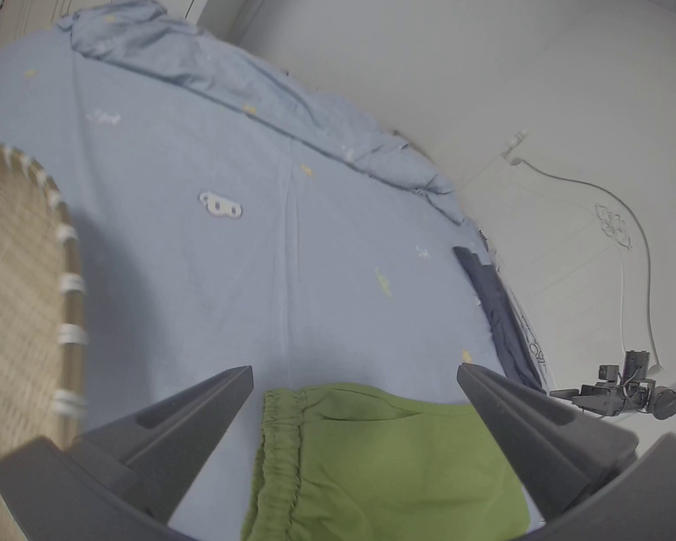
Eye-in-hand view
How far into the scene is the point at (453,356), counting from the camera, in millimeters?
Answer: 340 millimeters
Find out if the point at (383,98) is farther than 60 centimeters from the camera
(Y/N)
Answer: Y
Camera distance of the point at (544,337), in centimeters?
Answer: 67.2 centimeters
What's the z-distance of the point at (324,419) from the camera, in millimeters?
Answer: 157 millimeters
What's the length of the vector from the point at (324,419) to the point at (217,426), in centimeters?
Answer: 11.1 centimeters
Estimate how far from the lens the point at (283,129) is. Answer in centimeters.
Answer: 41.2 centimeters
